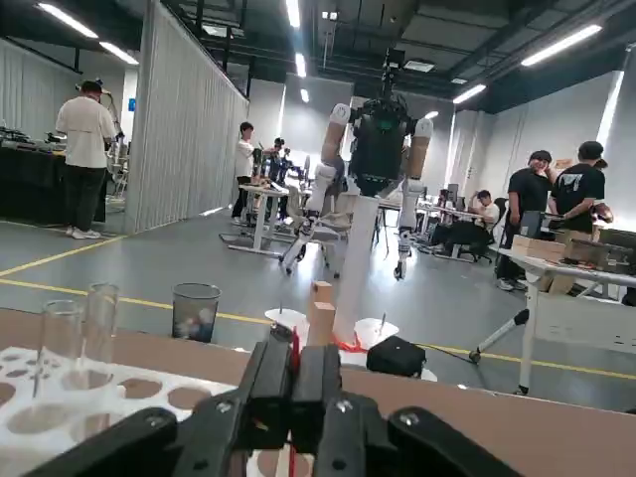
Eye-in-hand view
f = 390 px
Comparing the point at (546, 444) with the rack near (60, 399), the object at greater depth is the point at (546, 444).
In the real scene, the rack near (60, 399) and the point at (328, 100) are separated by 7.29 m, point to point.
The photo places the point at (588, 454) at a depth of 0.37 m.
